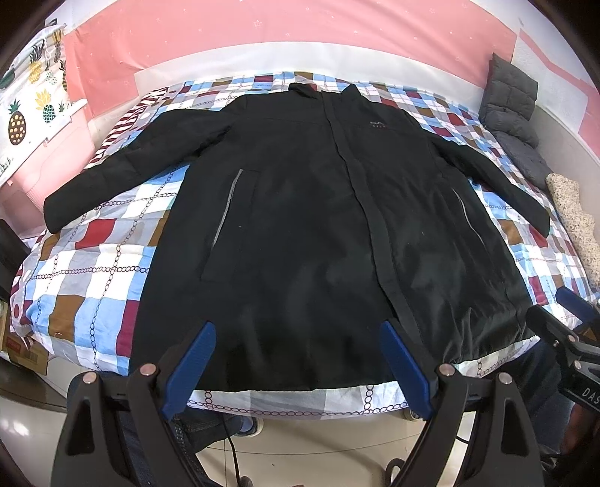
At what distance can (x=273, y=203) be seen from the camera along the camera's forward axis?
27.5cm

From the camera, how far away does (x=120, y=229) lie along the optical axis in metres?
0.270

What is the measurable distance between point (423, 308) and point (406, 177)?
8.99 inches

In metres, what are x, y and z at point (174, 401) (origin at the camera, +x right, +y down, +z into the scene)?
(-0.043, 0.050, 0.061)

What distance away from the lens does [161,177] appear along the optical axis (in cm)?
34.8

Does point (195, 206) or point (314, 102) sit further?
point (314, 102)

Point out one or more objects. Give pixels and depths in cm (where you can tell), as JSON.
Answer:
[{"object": "grey quilted cushion", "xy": [514, 108]}, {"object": "pineapple-print cloth", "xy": [34, 93]}, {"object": "speckled roll", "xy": [578, 224]}, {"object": "large black jacket", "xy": [308, 209], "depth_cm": 26.8}, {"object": "checked cover", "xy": [94, 262]}, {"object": "cardboard box", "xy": [26, 352]}]

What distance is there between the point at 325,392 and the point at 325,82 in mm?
905

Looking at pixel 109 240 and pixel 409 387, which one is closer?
pixel 409 387

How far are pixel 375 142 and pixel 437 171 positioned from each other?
133 millimetres

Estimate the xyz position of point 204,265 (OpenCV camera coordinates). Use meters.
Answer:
(-0.096, 0.007, 0.226)

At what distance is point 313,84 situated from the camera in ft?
2.011

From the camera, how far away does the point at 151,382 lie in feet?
0.197

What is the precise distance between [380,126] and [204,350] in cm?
53.7

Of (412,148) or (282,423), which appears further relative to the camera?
(282,423)

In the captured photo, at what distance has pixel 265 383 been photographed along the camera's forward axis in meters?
0.164

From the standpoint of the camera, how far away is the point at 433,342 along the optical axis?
170 millimetres

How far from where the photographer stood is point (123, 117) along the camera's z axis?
51.6 centimetres
